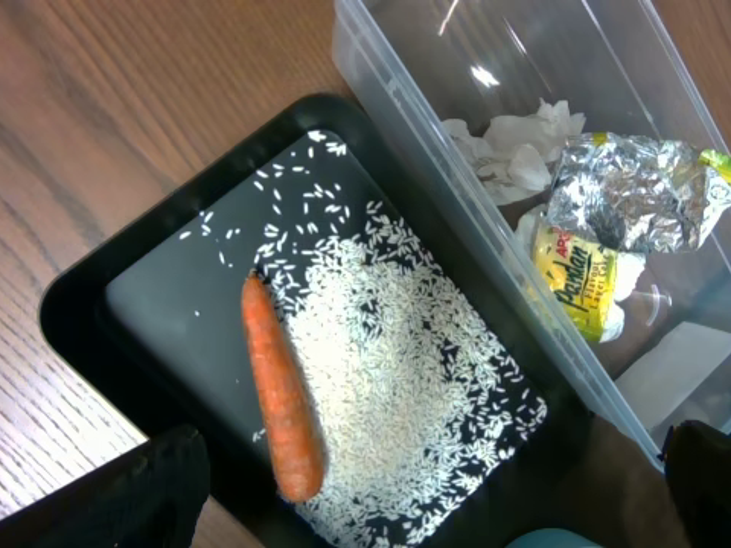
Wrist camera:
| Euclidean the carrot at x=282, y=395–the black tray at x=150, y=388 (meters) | 0.073 |
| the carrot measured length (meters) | 0.126 |
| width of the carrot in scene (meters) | 0.024 |
